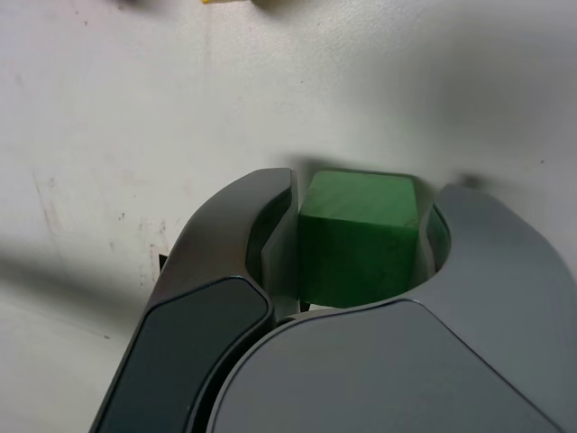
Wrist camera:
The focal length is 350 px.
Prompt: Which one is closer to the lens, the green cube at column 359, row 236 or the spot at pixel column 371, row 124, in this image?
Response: green cube at column 359, row 236

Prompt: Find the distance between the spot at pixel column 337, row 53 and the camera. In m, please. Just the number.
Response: 0.129

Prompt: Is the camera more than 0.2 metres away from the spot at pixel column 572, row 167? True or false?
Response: False.

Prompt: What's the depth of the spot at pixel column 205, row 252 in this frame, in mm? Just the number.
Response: 83

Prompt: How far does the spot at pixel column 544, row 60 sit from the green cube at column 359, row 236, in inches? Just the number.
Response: 3.3

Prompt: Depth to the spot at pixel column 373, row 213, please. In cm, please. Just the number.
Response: 11.5

